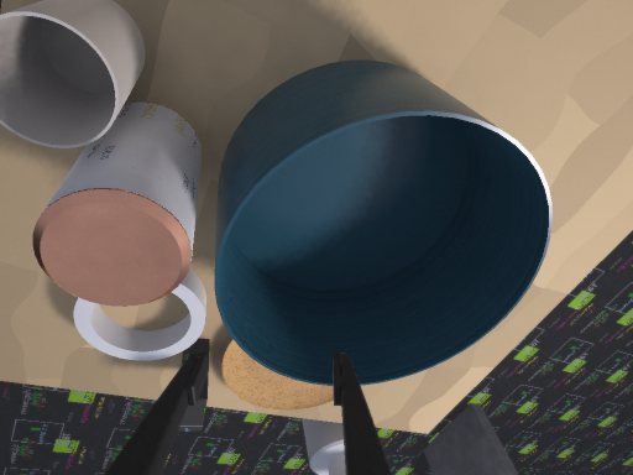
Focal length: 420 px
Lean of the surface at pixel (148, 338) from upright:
0°
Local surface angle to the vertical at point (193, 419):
90°
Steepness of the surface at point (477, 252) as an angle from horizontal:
90°
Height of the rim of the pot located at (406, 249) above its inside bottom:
10 cm
